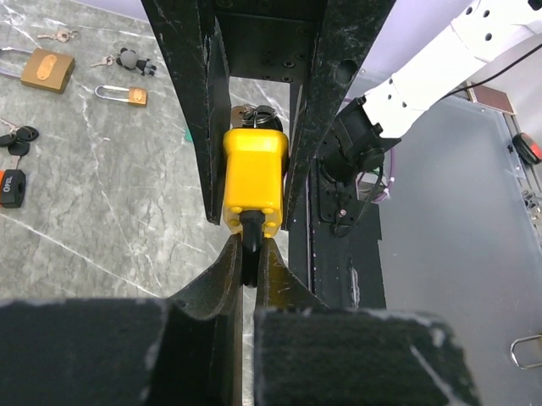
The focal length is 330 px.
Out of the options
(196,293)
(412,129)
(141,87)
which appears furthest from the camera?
(412,129)

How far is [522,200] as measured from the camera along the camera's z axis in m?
0.71

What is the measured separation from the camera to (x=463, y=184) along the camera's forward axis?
665 millimetres

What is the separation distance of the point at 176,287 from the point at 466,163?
633mm

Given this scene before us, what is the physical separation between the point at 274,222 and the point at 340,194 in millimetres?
419

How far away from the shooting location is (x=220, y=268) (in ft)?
0.34

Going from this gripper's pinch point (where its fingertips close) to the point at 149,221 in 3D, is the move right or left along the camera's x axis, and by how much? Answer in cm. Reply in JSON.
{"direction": "left", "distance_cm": 15.5}

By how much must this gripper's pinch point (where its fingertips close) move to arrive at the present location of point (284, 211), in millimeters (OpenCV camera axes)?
(13, -15, 1)

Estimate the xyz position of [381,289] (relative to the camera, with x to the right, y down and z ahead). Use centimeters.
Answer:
(17.0, 12.9, 50.2)

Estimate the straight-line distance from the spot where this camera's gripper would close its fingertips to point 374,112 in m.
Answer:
0.34

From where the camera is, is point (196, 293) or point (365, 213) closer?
point (196, 293)

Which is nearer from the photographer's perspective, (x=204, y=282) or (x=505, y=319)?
(x=204, y=282)

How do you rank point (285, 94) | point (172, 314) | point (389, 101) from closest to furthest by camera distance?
point (172, 314) < point (389, 101) < point (285, 94)

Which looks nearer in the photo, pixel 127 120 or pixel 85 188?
pixel 85 188

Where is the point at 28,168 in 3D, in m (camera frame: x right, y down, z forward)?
(-0.310, -0.047, 0.421)

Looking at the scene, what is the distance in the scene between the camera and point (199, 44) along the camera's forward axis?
107 millimetres

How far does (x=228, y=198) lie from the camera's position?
0.423 ft

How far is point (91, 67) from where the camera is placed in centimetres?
51.3

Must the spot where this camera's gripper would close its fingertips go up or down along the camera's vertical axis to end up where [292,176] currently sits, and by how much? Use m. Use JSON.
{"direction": "up", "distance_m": 0.030}

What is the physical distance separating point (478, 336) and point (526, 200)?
357 millimetres

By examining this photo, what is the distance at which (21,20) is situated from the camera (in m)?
0.51

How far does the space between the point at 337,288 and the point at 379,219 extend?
150mm

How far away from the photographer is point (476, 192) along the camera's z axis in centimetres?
67.0

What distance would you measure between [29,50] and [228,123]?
517 mm

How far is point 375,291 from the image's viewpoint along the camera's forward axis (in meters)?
0.50

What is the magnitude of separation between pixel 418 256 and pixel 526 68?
0.62 m

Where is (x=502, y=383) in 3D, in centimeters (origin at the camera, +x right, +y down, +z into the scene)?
(35.6, 27.3, 50.2)
